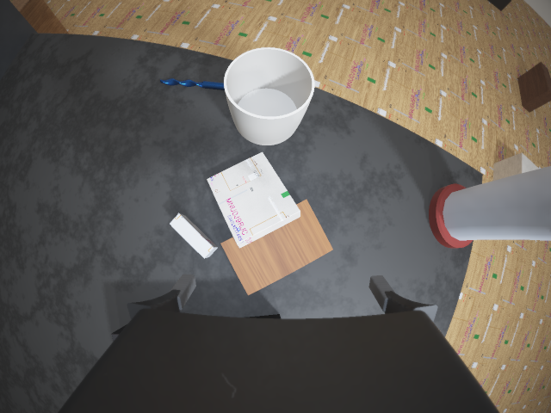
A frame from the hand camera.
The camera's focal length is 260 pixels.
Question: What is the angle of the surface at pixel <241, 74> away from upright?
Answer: approx. 2°

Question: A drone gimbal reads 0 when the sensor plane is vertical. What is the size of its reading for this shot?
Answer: approx. 81°

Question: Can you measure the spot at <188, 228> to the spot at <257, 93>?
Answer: approx. 19 cm

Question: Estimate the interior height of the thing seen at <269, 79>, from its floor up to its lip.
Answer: approx. 7 cm

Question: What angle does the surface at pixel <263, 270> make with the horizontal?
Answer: approx. 0°

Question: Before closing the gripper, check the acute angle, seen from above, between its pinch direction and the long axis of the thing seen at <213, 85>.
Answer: approx. 9°

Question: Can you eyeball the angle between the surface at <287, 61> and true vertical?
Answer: approx. 1°

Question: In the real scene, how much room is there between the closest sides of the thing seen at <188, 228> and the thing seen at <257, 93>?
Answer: approx. 11 cm

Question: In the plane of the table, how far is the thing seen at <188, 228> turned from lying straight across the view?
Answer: approx. 42°

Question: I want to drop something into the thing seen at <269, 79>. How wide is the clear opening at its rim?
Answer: approx. 9 cm

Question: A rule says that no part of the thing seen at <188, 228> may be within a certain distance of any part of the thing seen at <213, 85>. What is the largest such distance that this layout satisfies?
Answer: approx. 17 cm

